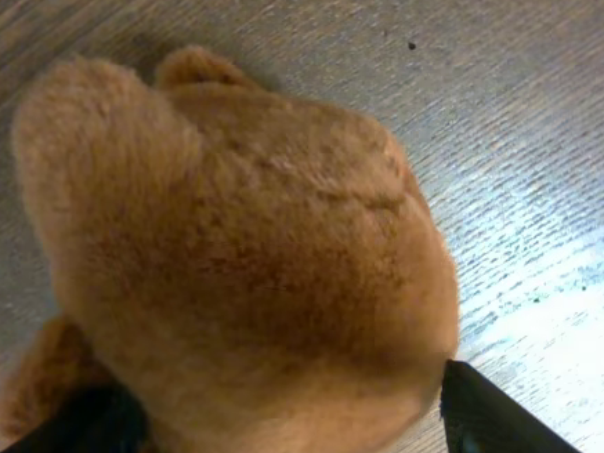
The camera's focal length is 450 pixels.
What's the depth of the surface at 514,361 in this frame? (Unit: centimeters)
Somewhere near 18.0 cm.
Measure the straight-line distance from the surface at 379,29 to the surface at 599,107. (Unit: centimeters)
That's roughly 8.3 cm.
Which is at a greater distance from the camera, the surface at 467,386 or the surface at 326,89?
The surface at 326,89, it's more distant.
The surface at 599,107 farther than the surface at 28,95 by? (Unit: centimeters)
Looks like 3.3 cm.
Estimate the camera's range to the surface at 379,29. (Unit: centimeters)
13.7 cm or so.
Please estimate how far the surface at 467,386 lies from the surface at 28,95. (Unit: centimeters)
Somewhere around 13.4 cm.
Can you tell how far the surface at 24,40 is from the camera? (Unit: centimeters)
The surface at 24,40 sits about 12.0 cm away.
